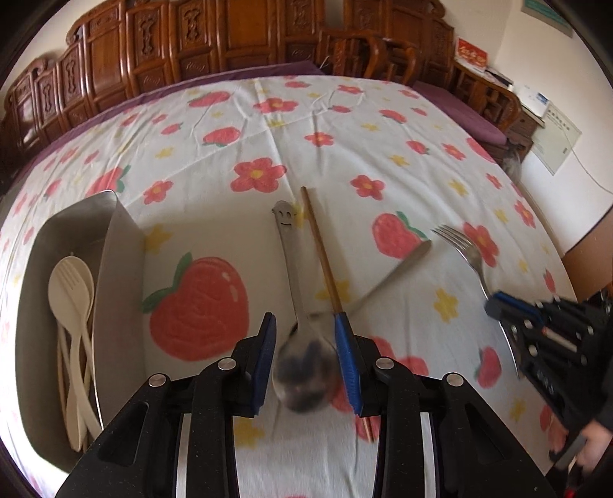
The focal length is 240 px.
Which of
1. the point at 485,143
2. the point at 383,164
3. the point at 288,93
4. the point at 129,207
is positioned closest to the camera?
the point at 129,207

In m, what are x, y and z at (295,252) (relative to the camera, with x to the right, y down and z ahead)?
(-0.008, -0.006, 0.178)

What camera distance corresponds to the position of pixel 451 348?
0.15 m

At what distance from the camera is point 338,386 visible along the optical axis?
131 mm

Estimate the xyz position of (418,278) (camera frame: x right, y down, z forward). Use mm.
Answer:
(90, 14, 174)

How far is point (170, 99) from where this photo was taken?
1.118ft

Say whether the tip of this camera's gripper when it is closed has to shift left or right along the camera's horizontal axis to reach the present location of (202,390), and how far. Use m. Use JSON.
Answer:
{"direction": "left", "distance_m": 0.032}

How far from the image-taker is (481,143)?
676 millimetres

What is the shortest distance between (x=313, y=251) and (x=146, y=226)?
156 mm

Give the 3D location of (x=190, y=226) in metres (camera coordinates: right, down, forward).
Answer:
(-0.100, -0.029, 0.184)

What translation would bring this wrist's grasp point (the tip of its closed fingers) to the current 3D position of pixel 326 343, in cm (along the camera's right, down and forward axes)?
(1.3, 1.7, 1.0)

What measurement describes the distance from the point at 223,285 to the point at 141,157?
0.24 meters

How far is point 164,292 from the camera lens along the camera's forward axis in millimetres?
153

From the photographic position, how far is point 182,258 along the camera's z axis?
16.9cm

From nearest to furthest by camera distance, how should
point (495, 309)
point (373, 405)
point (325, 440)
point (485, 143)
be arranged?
point (373, 405) → point (325, 440) → point (495, 309) → point (485, 143)

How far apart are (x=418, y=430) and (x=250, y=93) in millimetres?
470

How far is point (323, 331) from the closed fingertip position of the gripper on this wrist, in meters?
0.02

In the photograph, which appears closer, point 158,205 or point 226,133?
point 158,205

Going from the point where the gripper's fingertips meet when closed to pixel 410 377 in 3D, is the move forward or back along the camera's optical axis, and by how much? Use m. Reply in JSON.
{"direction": "back", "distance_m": 0.064}

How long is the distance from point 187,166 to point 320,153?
0.494ft

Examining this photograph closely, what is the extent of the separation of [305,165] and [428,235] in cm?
14.1

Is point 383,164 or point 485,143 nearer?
point 383,164

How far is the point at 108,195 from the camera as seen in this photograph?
0.434ft

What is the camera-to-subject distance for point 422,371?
0.14 m

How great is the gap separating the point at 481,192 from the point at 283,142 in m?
0.27

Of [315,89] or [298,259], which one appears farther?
[315,89]

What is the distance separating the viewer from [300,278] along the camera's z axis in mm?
168
